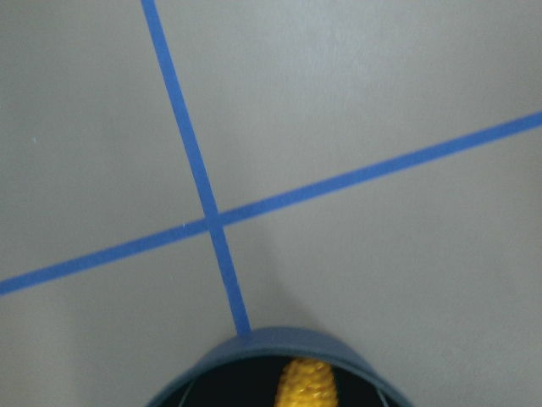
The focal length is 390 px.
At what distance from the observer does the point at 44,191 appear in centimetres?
28.6

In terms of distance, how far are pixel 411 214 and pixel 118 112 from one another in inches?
8.88

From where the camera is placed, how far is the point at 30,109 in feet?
0.961

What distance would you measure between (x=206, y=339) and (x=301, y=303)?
7.0cm

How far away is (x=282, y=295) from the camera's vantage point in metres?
0.271

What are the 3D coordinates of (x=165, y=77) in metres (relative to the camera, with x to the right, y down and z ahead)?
(-0.079, -0.093, 0.292)

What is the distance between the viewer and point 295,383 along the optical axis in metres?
0.246

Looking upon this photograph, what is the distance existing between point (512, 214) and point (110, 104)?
0.300 meters

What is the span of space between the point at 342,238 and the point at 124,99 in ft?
0.623

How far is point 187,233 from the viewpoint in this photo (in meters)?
0.278

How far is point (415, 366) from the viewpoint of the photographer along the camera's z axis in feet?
0.862

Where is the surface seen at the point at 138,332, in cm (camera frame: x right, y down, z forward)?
(-9.2, 9.1, 27.1)

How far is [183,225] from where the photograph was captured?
10.99 inches

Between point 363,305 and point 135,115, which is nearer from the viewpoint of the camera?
point 363,305

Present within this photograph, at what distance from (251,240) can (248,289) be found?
0.034 metres

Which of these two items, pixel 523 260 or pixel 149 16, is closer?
pixel 523 260

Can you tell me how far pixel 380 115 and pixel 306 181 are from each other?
0.235 feet

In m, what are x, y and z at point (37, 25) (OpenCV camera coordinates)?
(-0.180, -0.136, 0.300)

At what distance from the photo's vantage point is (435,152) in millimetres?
279

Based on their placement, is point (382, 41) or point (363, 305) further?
point (382, 41)

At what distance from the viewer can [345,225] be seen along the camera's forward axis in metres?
0.275
